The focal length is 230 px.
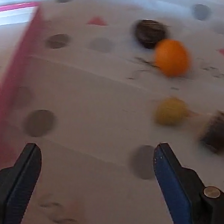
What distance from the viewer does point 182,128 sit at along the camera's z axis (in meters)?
0.20

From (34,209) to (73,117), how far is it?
0.09 m

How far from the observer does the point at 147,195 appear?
0.540 feet

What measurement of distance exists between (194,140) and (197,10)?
0.696 ft

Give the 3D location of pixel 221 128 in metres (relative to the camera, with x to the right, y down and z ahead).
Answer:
(0.088, 0.015, 0.169)

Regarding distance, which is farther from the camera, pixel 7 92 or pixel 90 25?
pixel 90 25

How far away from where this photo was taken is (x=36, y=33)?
26.9cm

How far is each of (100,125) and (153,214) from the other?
0.09m

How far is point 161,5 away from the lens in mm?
309

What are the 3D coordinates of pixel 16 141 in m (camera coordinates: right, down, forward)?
(-0.084, 0.028, 0.189)

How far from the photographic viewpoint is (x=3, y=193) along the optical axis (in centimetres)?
7.3

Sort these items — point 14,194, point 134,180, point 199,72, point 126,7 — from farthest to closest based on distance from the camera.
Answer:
point 126,7
point 199,72
point 134,180
point 14,194

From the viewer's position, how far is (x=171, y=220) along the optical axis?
15.2 centimetres

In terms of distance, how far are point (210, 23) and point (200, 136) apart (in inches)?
7.38

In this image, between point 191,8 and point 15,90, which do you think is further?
point 191,8

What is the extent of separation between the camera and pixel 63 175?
0.568 ft
